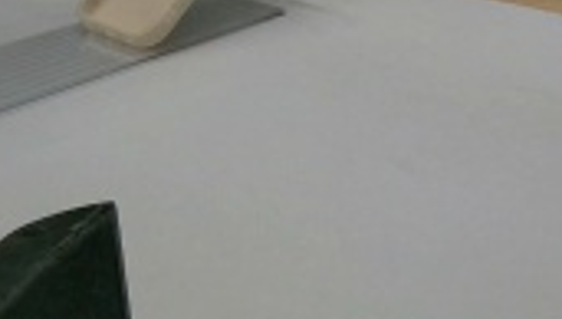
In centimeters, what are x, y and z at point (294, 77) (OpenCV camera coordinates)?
(0.9, -4.4, 39.5)

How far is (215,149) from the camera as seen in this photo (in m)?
0.331

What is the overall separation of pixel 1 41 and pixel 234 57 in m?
0.120

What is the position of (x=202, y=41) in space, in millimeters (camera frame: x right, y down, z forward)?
(-46, -72, 451)

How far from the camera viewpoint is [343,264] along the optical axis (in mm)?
248

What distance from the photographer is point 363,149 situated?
318 millimetres

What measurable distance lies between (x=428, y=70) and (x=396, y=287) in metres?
0.185

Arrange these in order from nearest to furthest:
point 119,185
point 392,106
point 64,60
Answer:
1. point 119,185
2. point 392,106
3. point 64,60

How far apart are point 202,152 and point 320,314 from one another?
12.4cm

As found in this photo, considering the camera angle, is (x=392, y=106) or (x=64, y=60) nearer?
(x=392, y=106)

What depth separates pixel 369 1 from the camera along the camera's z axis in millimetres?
499

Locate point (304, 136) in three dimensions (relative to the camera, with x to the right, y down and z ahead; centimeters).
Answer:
(1.2, -1.0, 33.3)

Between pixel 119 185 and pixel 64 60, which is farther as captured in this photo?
pixel 64 60

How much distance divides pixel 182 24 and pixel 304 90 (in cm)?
10.2

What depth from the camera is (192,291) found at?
0.246 meters

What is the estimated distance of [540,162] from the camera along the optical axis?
29.3cm

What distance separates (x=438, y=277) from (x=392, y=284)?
1.6cm

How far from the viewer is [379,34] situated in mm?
442

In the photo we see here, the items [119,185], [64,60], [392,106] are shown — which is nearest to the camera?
[119,185]

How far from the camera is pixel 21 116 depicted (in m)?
0.378

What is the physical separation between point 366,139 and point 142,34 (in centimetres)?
16.0

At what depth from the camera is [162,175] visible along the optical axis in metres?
0.316
